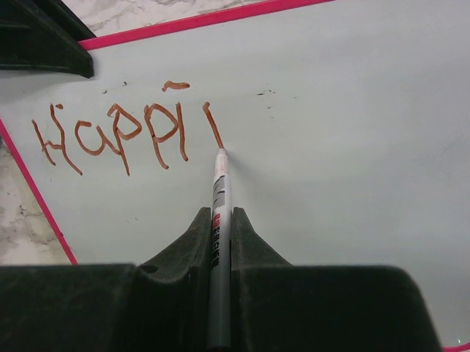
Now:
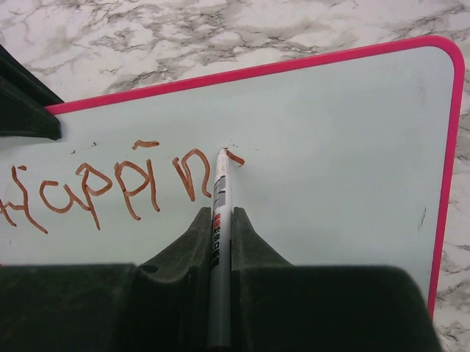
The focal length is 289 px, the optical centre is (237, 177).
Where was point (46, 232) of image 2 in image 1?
[81, 174]
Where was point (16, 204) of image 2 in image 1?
[55, 143]
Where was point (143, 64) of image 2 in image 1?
hidden
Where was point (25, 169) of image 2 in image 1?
[61, 107]
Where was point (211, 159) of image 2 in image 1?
[242, 107]
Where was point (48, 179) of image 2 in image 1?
[82, 119]
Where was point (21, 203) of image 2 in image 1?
[59, 142]
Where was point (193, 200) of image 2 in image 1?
[223, 151]
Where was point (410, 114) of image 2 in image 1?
out of view
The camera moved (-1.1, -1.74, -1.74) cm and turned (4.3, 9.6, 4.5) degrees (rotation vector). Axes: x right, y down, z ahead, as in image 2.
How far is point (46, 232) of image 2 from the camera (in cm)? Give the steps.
Match in image 1: (81, 174)
Lens distortion: small
With the camera's turn undone = (81, 174) rotated by (-4.3, -9.6, -4.5) degrees = (12, 212)
Shift in x = 12 − 46 = -34 px
Pixels from centre = 12 − 237 = -225 px
Depth = (focal length × move right − pixels from centre × move ahead) / shift = (289 × (-1.1) − (-225) × (-1.74)) / (-34) = (-317.9 − 391.5) / (-34) = -709.4 / (-34) = 20.9 cm
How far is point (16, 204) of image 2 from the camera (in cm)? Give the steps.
Match in image 1: (55, 143)
Lens distortion: small
With the camera's turn undone = (55, 143) rotated by (-4.3, -9.6, -4.5) degrees = (-22, 180)
Shift in x = -22 − 16 = -38 px
Pixels from centre = -22 − 237 = -259 px
Depth = (focal length × move right − pixels from centre × move ahead) / shift = (289 × (-1.1) − (-259) × (-1.74)) / (-38) = (-317.9 − 450.66) / (-38) = -768.56 / (-38) = 20.2 cm
